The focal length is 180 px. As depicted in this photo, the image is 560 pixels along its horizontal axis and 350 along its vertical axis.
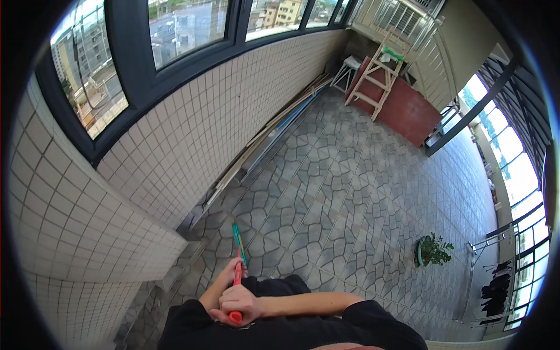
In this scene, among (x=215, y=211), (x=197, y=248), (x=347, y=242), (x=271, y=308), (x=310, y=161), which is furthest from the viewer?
(x=310, y=161)

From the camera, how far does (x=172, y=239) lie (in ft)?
3.263

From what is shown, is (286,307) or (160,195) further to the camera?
(160,195)

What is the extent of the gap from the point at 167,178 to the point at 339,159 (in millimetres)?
1906

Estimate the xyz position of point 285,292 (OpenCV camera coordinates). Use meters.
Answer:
(0.004, 0.341, 0.500)

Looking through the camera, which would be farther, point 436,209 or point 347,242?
point 436,209

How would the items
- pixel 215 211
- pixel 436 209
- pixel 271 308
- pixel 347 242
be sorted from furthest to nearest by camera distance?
1. pixel 436 209
2. pixel 347 242
3. pixel 215 211
4. pixel 271 308

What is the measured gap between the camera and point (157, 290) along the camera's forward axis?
3.506 feet

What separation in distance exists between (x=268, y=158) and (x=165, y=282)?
63.82 inches

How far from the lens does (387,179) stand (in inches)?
87.64

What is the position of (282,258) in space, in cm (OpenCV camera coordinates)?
(-1.2, 64.6, 149.6)

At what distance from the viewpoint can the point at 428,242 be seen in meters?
1.626

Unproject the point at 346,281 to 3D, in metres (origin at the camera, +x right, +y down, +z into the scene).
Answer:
(0.600, 0.936, 1.487)

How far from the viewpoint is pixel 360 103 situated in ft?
9.278

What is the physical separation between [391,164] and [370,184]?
70.5 centimetres

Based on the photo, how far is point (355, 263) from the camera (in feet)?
5.226

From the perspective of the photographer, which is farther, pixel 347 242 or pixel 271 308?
pixel 347 242

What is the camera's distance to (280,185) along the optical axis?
1.822 meters

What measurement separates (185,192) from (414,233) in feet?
8.868

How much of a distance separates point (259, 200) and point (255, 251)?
485 mm

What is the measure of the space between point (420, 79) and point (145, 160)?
3.686 m

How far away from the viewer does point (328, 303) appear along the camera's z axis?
35.2 centimetres

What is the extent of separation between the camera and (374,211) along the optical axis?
6.323ft
